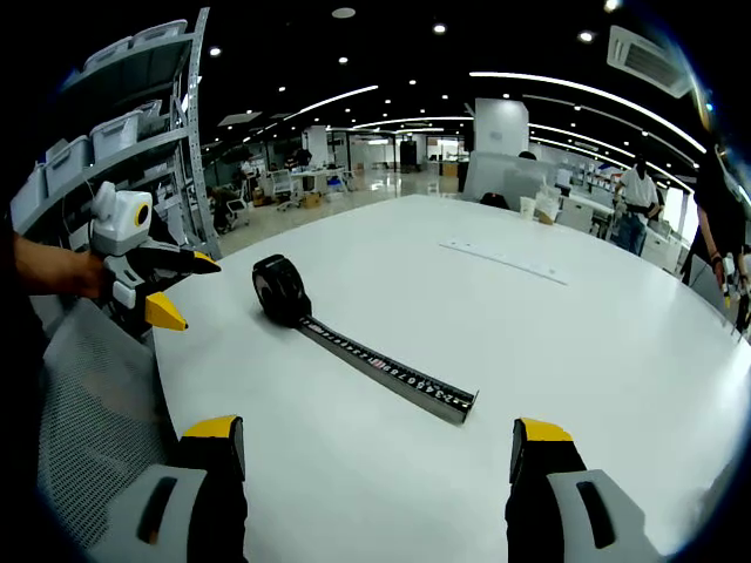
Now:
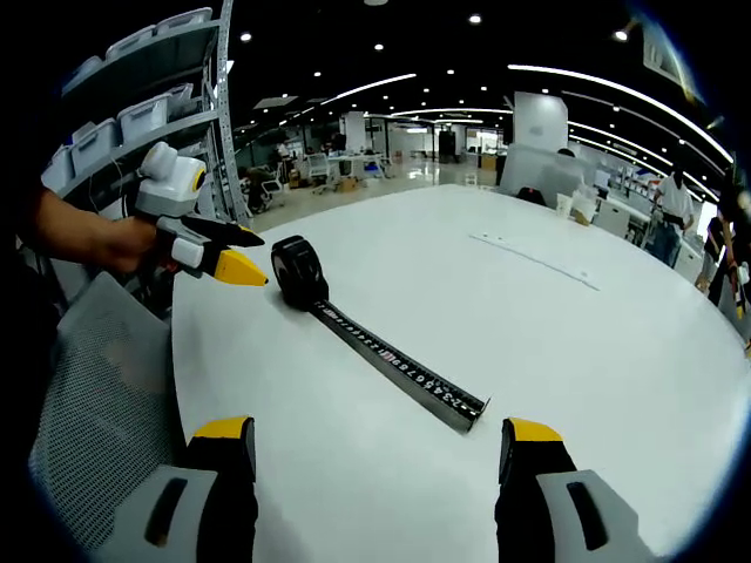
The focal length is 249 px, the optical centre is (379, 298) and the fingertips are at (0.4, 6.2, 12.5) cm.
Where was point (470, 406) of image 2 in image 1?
[461, 400]
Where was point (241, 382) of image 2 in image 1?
[231, 396]
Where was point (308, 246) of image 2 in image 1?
[289, 265]
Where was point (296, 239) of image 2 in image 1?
[277, 258]
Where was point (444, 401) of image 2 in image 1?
[436, 398]
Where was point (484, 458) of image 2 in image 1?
[479, 447]
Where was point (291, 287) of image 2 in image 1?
[274, 306]
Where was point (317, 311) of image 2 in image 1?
[302, 327]
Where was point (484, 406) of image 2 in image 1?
[473, 398]
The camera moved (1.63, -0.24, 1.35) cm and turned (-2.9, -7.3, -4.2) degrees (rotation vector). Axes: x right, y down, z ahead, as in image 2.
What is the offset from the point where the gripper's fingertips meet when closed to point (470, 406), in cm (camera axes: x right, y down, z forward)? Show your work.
In image 1: (461, 400)
Lens distortion: too large to triangulate
Depth ≈ 17.4 cm
Right of the camera ≈ 7.2 cm
Down from the camera ≈ 8.5 cm
Offset = (right, down, depth) - fingertips = (7.2, 8.5, 17.4) - (0.4, 6.2, 12.5) = (6.8, 2.3, 4.9) cm
If I closed now, would that point be between the fingertips? no
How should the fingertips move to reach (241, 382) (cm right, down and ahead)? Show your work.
In image 1: (231, 396)
Lens distortion: too large to triangulate
Depth ≈ 21.6 cm
Right of the camera ≈ -14.2 cm
Down from the camera ≈ 8.6 cm
Offset = (right, down, depth) - fingertips = (-14.2, 8.6, 21.6) - (0.4, 6.2, 12.5) = (-14.6, 2.4, 9.1) cm
If I closed now, would that point be between the fingertips? no
